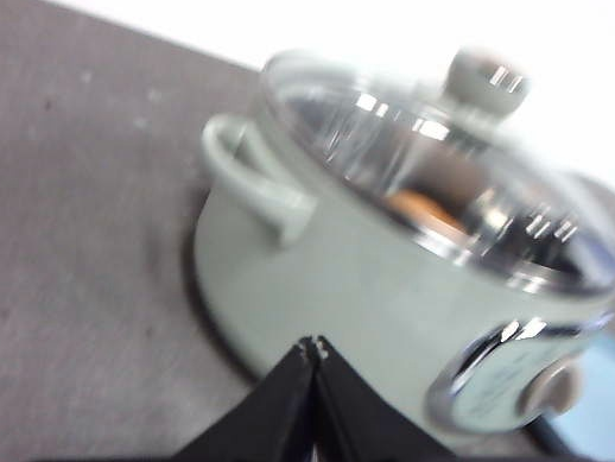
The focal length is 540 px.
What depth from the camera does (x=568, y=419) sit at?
1.255ft

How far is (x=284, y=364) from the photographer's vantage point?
113mm

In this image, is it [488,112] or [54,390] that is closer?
[54,390]

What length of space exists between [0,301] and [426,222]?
8.73 inches

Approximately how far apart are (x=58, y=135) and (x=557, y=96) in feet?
2.651

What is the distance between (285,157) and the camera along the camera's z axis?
0.255 m

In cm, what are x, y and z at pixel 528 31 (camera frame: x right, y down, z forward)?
(34.3, -30.9, 84.4)

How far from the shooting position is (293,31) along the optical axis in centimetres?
77.0

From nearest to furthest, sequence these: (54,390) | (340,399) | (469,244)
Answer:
(340,399)
(469,244)
(54,390)

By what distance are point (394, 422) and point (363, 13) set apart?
76.8 cm

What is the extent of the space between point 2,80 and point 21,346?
0.308m

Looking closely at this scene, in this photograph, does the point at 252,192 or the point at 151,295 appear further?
the point at 151,295

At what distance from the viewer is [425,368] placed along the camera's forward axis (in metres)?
0.250

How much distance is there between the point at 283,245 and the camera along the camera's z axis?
0.256 m

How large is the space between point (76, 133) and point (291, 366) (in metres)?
0.404

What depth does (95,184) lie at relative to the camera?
403 millimetres

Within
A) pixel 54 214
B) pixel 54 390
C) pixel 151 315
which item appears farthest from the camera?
pixel 54 214

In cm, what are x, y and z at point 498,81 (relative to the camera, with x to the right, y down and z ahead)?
(10.0, -7.9, 28.6)

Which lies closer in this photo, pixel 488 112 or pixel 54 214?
pixel 488 112

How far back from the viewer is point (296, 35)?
775 millimetres

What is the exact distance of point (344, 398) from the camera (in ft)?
0.317

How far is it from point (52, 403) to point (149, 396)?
44 mm

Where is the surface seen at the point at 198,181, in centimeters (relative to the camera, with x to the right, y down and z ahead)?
(-9.4, -4.3, 46.8)
